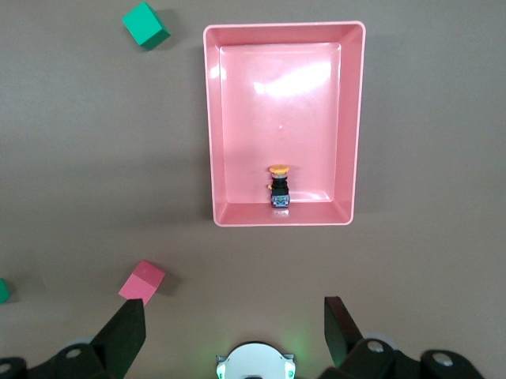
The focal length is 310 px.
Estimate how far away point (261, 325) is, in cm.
71.0
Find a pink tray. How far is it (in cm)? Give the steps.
Location: (210, 118)
Opposite edges: (284, 23), (286, 225)
Apparent size = √((286 - 284)² + (225 - 23)²) = 202 px
Real size ≈ 32.5 cm
Depth = focal length · real size / apparent size = 310 · 32.5 / 202 = 49.9 cm
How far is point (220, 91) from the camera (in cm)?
55.8
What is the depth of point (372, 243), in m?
0.647
